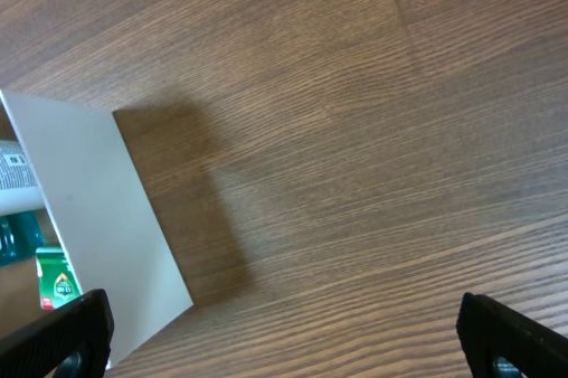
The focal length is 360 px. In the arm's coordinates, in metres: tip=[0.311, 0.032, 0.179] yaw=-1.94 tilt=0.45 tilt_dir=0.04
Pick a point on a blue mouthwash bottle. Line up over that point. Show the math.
Blue mouthwash bottle: at (0, 239)
Spot straight below the gripper: (341, 216)
Error right in the image ≈ -0.278 m
Error up in the image ≈ -0.025 m
Image right, in the arm's axes = (cos(yaw), sin(yaw)) = (cos(-1.94), sin(-1.94)) = (-0.361, -0.933)
Image up, in the arm's axes = (-sin(yaw), cos(yaw)) = (0.933, -0.361)
Move = error right × image right + error up × image up = -0.278 × (-0.361, -0.933) + (-0.025) × (0.933, -0.361) = (0.077, 0.268) m
New position = tip + move = (0.311, 0.032) + (0.077, 0.268) = (0.388, 0.300) m
Length of the move = √(0.077² + 0.268²) = 0.279 m
Lined up before the move (within 0.02 m)? 0.279 ≥ 0.02, so no
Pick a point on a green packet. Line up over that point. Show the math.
Green packet: at (57, 282)
Spot straight below the gripper: (341, 216)
Error right in the image ≈ -0.235 m
Error up in the image ≈ -0.061 m
Image right, in the arm's axes = (cos(yaw), sin(yaw)) = (cos(-1.94), sin(-1.94)) = (-0.361, -0.933)
Image up, in the arm's axes = (-sin(yaw), cos(yaw)) = (0.933, -0.361)
Move = error right × image right + error up × image up = -0.235 × (-0.361, -0.933) + (-0.061) × (0.933, -0.361) = (0.028, 0.241) m
New position = tip + move = (0.311, 0.032) + (0.028, 0.241) = (0.339, 0.273) m
Length of the move = √(0.028² + 0.241²) = 0.243 m
Lined up before the move (within 0.02 m)? 0.243 ≥ 0.02, so no
